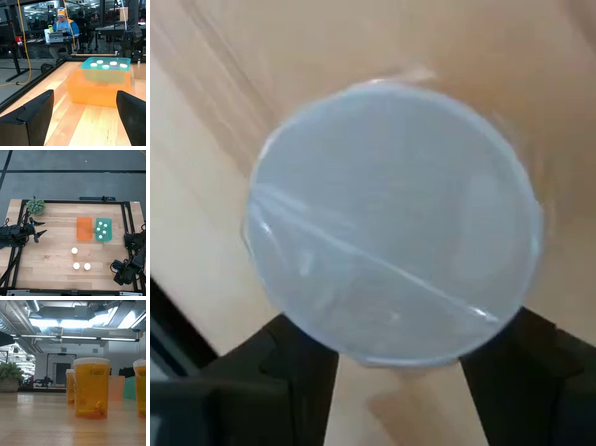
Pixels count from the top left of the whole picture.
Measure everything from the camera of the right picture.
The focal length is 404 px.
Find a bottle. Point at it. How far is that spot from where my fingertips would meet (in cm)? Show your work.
Where the fingertips would meet: at (403, 292), depth ≈ 10.9 cm
Bottle: at (392, 223), depth ≈ 5.7 cm
Forward = object depth - fingertip depth = 5.7 - 10.9 = -5.2 cm
Right of the fingertips ≈ -0.7 cm
Down from the fingertips ≈ -1.9 cm
Distance = √(forward² + right² + down²) = √((-5.2)² + (-0.7)² + (-1.9)²) = 5.6 cm
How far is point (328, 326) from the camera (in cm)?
6.1
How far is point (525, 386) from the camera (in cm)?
6.8
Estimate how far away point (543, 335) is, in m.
0.07
